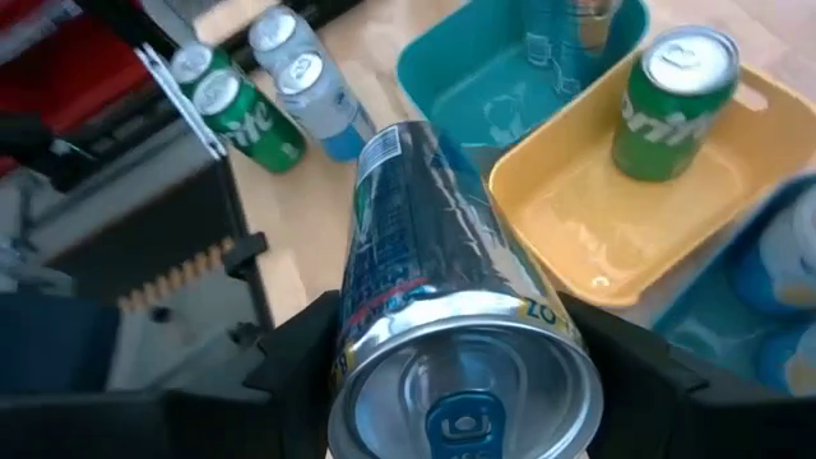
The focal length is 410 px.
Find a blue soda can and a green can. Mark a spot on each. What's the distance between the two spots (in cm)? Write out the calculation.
Blue soda can: at (324, 107), depth ≈ 38.8 cm
Green can: at (684, 77), depth ≈ 26.1 cm
Offset across the image ≈ 25.6 cm
Depth offset = 38.8 − 26.1 = 12.7 cm
Straight-line distance = √(offset across the image² + depth offset²) = √(25.6² + 12.7²) = 28.6 cm
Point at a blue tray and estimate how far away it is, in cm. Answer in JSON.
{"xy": [474, 87], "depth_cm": 46.0}
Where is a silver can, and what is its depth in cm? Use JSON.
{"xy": [466, 375], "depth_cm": 7.4}
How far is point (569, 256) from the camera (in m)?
0.363
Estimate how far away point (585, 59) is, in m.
0.359
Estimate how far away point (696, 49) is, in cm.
26.3
